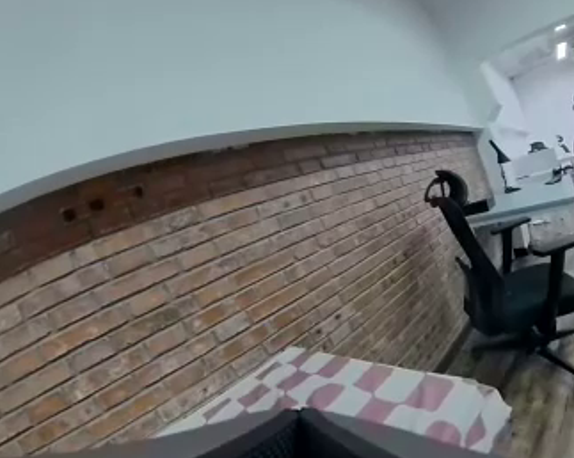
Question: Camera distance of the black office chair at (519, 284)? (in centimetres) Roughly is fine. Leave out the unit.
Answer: 101

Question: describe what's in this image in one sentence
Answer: A wide-angle view of an office with a brick wall under a plain painted upper section, a patterned cloth-covered surface in front, and a desk and chair off to the right.

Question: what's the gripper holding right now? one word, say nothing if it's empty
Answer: nothing

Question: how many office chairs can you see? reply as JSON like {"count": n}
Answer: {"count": 1}

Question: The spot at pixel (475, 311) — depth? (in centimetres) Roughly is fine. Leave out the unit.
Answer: 104

